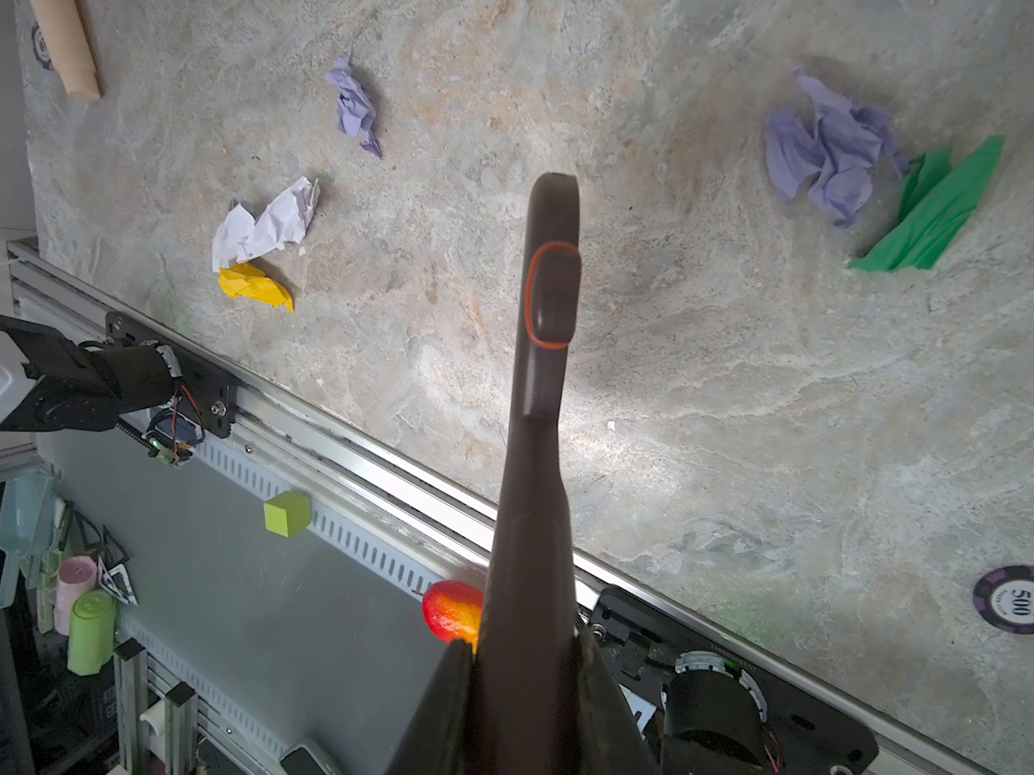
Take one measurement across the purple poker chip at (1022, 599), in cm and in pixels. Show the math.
Real span ≈ 4.0 cm
Opposite edges: (1022, 565), (1022, 634)
Span in the image = 634 − 565 = 69 px
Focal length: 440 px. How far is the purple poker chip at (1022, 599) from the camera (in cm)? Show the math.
Distance from the camera = focal length × real span ÷ span in the image = 440 × 4.0 ÷ 69 = 25.5 cm
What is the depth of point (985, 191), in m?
0.222
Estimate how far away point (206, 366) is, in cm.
46.5
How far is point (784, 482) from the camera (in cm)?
28.8
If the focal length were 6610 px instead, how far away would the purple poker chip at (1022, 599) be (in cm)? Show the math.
Distance from the camera = focal length × real span ÷ span in the image = 6610 × 4.0 ÷ 69 = 383.2 cm
